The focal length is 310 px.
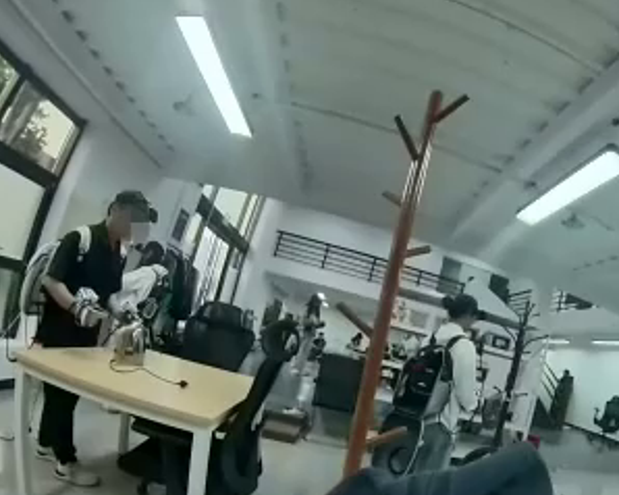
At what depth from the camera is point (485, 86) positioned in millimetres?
1838

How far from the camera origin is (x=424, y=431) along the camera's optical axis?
5.056 ft

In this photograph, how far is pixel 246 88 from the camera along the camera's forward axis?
2.79 m

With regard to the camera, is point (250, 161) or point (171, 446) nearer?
point (171, 446)

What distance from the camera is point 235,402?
50.10 inches

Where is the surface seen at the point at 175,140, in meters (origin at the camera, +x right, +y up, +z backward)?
(-1.610, 1.305, -4.017)

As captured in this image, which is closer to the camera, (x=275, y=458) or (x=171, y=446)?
(x=171, y=446)

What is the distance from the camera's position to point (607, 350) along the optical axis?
13.256 ft

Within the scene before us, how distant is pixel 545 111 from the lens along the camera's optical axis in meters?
1.73

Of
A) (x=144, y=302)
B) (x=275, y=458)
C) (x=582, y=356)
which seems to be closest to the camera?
(x=275, y=458)

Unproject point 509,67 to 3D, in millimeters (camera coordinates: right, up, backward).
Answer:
(1051, 1152, -1614)

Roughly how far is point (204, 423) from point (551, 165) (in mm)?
2814

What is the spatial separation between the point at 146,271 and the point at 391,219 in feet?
9.04

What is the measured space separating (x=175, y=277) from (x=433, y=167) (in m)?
3.63

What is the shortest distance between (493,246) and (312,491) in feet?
11.87

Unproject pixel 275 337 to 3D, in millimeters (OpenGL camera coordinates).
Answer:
(-151, -361, -1298)

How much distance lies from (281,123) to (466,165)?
1607 mm

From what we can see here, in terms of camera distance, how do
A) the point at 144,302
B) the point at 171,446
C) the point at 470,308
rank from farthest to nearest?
the point at 144,302 → the point at 470,308 → the point at 171,446

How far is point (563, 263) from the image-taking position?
331.2 centimetres

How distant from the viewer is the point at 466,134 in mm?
2306

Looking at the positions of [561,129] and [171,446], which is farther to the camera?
[561,129]

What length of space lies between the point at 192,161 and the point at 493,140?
3.51 meters

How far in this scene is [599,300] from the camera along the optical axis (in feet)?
10.77
